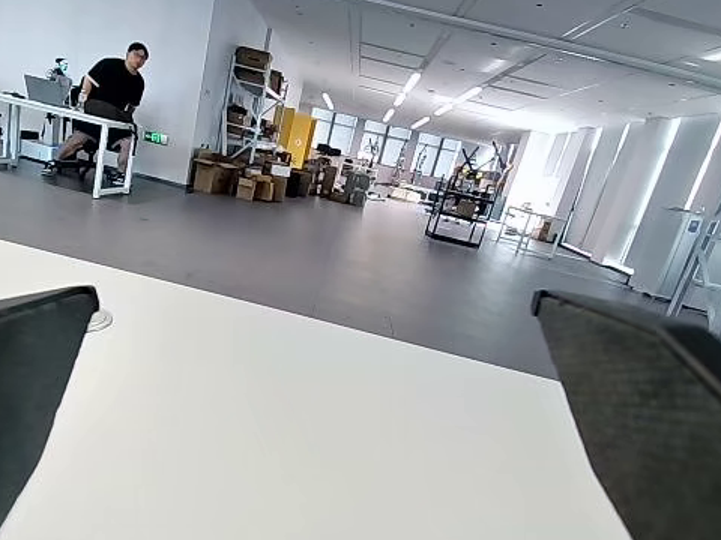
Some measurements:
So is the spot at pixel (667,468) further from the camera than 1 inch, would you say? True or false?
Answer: true
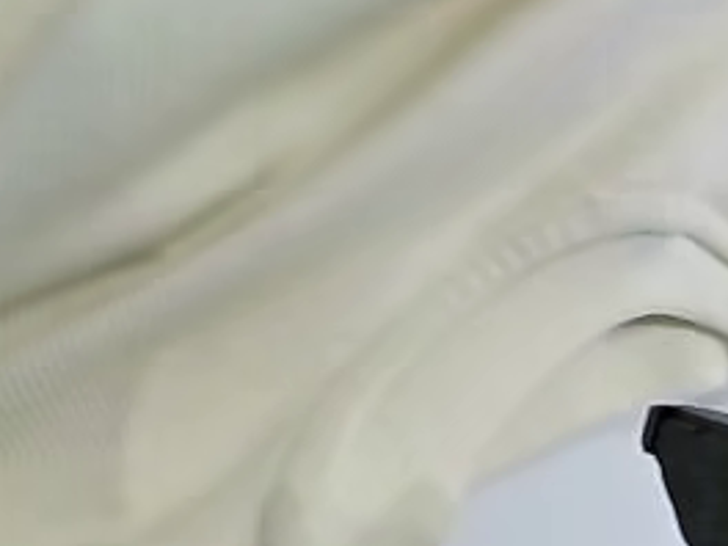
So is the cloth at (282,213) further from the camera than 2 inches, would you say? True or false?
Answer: true
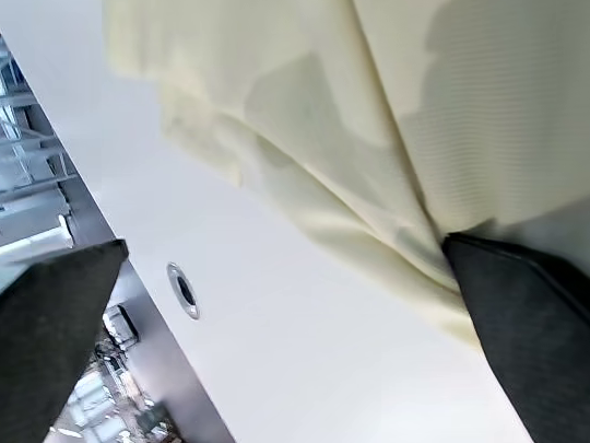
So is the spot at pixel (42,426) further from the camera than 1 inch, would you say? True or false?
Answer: true
